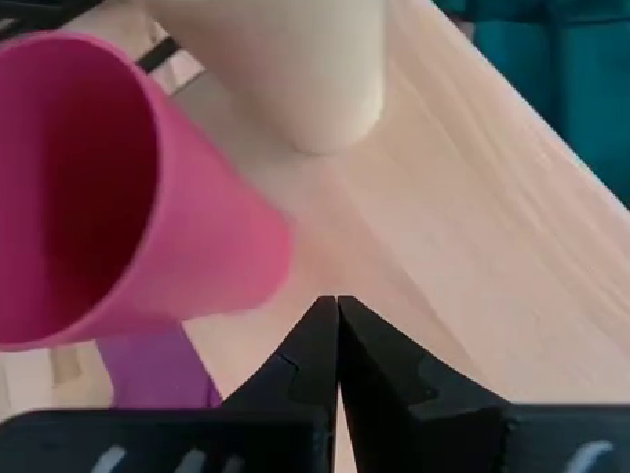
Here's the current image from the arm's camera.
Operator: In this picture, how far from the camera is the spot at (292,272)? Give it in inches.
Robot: Around 8.6 inches.
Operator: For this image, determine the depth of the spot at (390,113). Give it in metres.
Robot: Around 0.218 metres.
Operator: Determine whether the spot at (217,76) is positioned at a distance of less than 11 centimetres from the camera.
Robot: Nope.
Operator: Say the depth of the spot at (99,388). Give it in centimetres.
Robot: Around 39.0 centimetres.
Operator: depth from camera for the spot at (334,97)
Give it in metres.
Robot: Around 0.168 metres.
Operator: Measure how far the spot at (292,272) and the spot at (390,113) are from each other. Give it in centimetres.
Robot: Around 9.0 centimetres.
